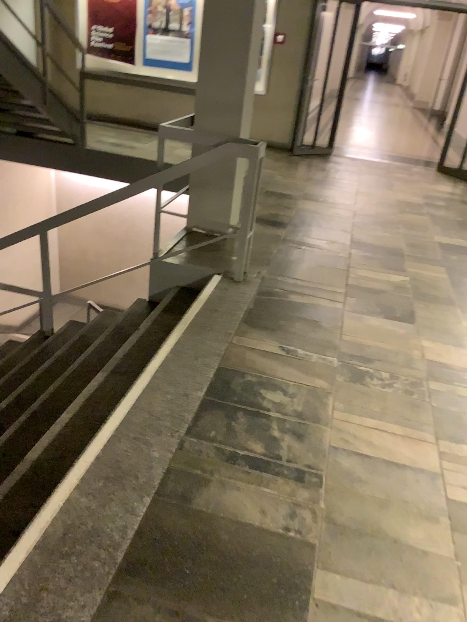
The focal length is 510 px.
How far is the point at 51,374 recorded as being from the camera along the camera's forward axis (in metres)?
3.04

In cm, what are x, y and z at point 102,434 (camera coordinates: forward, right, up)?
(200, -51, -51)

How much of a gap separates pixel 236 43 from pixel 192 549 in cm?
337

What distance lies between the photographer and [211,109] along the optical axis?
387 centimetres

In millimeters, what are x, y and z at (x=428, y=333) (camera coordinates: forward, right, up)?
(3141, 1194, -175)

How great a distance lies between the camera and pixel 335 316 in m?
3.20

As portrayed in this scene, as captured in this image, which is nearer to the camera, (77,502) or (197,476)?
(77,502)

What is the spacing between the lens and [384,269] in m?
4.03

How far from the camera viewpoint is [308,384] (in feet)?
8.30

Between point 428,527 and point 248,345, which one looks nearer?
point 428,527

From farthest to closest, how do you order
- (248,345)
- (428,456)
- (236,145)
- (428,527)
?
1. (236,145)
2. (248,345)
3. (428,456)
4. (428,527)

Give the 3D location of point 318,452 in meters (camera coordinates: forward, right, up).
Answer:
(2.11, 0.35, -0.61)

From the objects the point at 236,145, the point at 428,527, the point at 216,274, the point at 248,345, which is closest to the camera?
the point at 428,527

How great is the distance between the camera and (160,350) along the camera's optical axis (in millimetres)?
2697

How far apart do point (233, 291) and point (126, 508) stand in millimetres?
1825

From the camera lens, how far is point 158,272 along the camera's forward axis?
3781 millimetres

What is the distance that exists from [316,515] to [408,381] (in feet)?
3.57

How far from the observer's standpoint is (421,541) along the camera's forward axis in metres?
1.76

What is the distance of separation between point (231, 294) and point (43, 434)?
1.47 metres

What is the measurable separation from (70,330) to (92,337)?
0.47 meters

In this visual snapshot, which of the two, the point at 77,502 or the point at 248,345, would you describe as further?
the point at 248,345

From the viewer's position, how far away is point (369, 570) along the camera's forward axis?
1.63 metres

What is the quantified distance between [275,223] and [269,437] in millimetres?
2913
